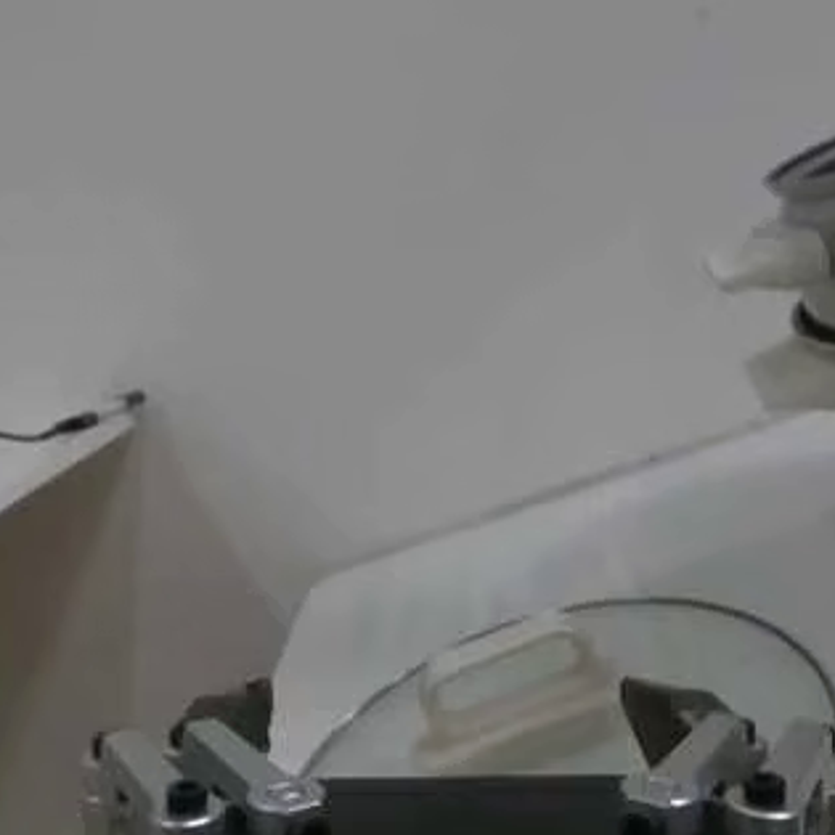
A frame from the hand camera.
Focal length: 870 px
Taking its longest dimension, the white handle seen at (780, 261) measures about 5 centimeters.
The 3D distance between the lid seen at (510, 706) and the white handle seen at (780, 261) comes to 24 centimeters.
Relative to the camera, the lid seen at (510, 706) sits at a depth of 43 centimeters.
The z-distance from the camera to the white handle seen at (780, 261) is 38 centimeters.
